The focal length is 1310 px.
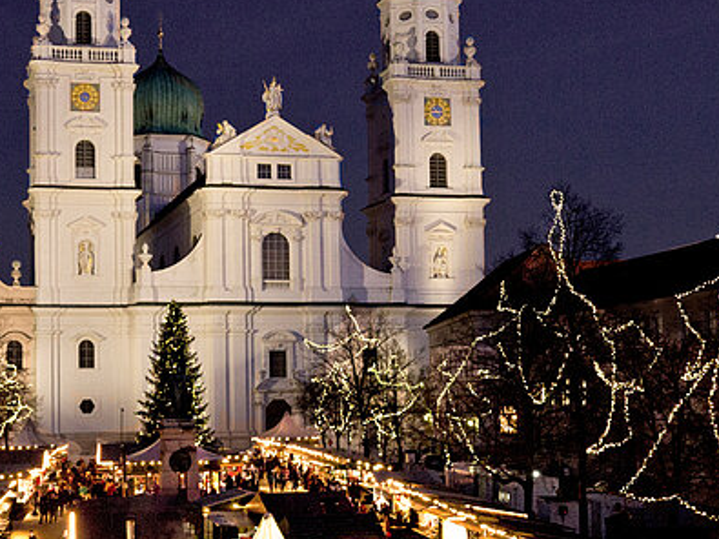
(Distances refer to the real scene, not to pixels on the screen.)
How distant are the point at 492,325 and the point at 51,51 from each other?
98.5ft

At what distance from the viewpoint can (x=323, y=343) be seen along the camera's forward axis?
212 feet

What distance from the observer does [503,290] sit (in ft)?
122

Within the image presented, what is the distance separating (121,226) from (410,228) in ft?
47.6

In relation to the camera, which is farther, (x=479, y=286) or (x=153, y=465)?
(x=479, y=286)

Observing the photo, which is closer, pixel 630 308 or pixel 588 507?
pixel 588 507

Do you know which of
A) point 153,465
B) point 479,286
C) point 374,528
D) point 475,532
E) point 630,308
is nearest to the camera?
point 475,532

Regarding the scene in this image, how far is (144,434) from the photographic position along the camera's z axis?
5712 cm

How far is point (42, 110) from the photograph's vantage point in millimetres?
62282

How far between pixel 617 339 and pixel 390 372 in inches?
869

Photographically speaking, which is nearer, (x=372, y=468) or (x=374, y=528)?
(x=374, y=528)

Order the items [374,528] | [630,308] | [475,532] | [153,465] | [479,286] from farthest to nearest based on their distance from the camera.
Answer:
[479,286] > [153,465] > [630,308] > [374,528] > [475,532]

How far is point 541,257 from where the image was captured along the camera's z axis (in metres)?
35.2

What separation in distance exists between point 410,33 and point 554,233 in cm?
3499

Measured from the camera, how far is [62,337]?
62695mm

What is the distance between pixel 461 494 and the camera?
33.1 metres

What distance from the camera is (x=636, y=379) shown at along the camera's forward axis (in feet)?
103

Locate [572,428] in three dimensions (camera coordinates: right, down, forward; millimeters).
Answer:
(5370, 4032, 33595)

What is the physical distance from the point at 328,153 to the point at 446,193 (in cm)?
636

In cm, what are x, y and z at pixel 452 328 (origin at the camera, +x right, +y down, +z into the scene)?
(377, 242, 5391)

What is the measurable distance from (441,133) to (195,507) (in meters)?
37.3

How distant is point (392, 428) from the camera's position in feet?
164

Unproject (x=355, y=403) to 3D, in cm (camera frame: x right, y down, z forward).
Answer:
(-15, 553, 5429)
